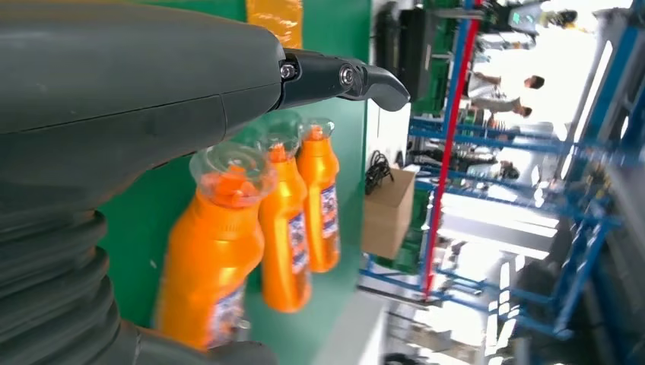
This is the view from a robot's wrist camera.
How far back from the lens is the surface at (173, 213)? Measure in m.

0.375 m

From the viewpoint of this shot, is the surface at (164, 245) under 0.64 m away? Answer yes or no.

yes

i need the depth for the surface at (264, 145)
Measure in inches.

18.8 in

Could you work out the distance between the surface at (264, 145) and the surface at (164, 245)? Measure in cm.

19.0 cm

